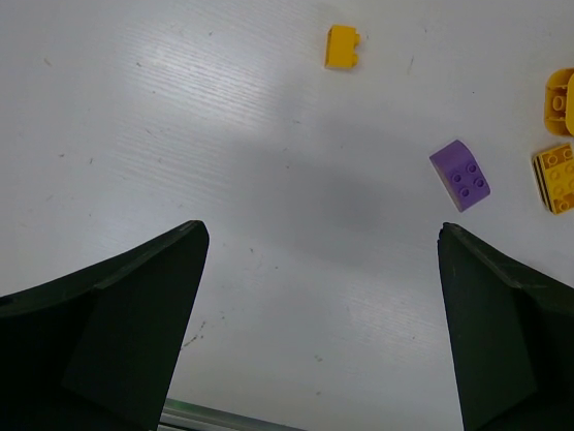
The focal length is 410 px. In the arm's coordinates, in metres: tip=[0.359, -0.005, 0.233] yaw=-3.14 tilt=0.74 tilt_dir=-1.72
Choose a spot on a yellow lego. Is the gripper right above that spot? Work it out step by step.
Yellow lego: pixel (559, 180)
Spot straight below the gripper: (290, 167)
Gap right in the picture ≈ 0.251 m
Gap up in the picture ≈ -0.010 m
Picture right, in the arm's axes = (cos(yaw), sin(yaw)) = (cos(-3.14), sin(-3.14)) = (-1.000, -0.002)
Picture up, in the arm's axes = (-sin(yaw), cos(yaw)) = (0.002, -1.000)
Move = gap right · picture right + gap up · picture up = 0.251 · (-1.000, -0.002) + (-0.010) · (0.002, -1.000) = (-0.251, 0.009) m
New position = tip + move = (0.359, -0.005) + (-0.251, 0.009) = (0.108, 0.004) m
Length of the move = √((-0.251)² + 0.009²) = 0.251 m
Lined up (within 0.02 m)? 0.251 ≥ 0.02, so no
